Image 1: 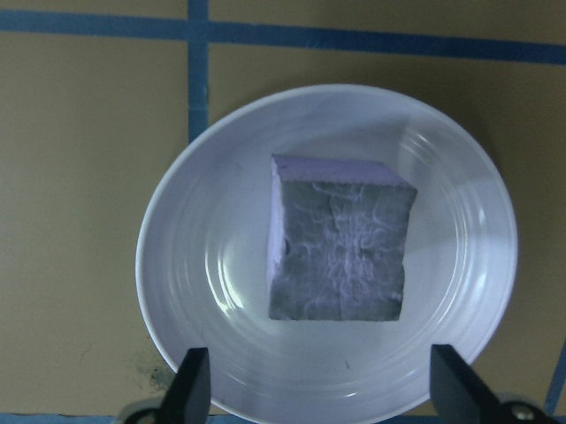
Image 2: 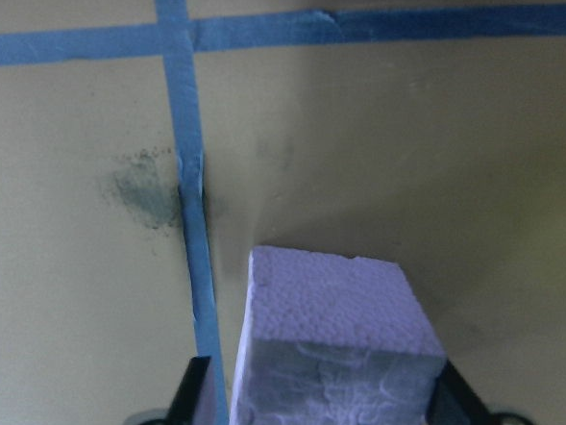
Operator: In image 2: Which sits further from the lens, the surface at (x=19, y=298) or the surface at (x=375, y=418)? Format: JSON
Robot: {"value": "surface at (x=19, y=298)"}
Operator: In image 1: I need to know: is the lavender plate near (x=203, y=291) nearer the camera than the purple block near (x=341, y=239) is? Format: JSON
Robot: {"value": false}
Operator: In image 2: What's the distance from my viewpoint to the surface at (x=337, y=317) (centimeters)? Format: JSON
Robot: {"value_cm": 13.7}
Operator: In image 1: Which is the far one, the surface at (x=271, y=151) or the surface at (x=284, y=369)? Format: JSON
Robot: {"value": "surface at (x=284, y=369)"}
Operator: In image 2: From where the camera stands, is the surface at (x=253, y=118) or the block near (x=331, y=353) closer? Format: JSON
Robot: {"value": "block near (x=331, y=353)"}
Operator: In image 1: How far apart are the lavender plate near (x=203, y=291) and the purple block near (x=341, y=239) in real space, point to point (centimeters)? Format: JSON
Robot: {"value_cm": 10.2}
